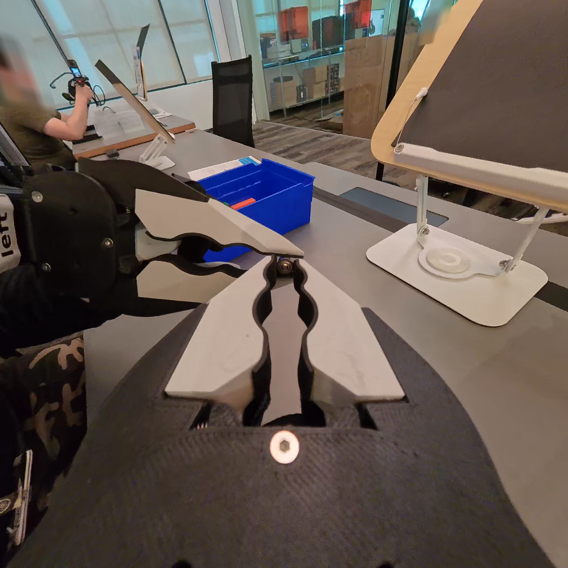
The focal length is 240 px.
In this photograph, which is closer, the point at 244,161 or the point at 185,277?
the point at 185,277

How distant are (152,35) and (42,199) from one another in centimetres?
551.9

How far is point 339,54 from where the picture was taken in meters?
4.56

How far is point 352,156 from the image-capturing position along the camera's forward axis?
2.74 m

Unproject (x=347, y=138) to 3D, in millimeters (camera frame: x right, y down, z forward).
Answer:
(859, -1986, 3242)

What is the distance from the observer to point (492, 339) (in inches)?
11.87

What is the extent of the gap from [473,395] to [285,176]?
1.723 ft

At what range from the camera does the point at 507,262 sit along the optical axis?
1.141 ft

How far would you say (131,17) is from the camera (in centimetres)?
347.0

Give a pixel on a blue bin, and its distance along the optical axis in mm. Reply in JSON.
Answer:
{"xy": [276, 212], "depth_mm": 484}

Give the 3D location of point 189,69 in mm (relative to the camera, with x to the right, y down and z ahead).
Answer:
(-1629, -3689, 4107)

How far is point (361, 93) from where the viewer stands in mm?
2873

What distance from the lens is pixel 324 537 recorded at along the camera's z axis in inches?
1.53

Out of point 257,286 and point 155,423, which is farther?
point 257,286

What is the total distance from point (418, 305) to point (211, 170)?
0.92 metres

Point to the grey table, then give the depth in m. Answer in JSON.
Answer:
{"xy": [473, 376], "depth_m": 0.274}

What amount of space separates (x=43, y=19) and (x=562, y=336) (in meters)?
5.62

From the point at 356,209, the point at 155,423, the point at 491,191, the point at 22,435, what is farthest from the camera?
the point at 356,209

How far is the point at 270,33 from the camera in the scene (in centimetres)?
409.3
